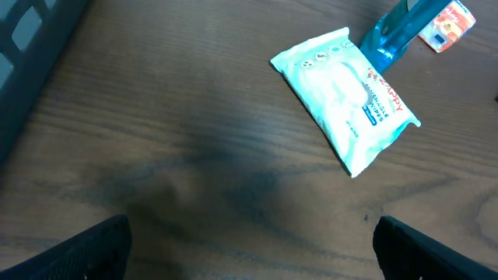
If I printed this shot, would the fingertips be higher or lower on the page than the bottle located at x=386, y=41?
lower
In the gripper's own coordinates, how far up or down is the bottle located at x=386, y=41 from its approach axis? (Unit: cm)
5.1 cm up
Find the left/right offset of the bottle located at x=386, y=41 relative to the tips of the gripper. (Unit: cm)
13.3 cm right
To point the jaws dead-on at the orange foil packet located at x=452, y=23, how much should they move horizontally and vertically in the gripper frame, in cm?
24.0 cm right, then 6.6 cm up
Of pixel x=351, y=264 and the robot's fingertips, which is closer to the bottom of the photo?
pixel x=351, y=264
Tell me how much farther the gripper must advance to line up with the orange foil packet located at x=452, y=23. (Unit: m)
0.258 m
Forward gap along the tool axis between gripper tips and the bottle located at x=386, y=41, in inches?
7.6 in
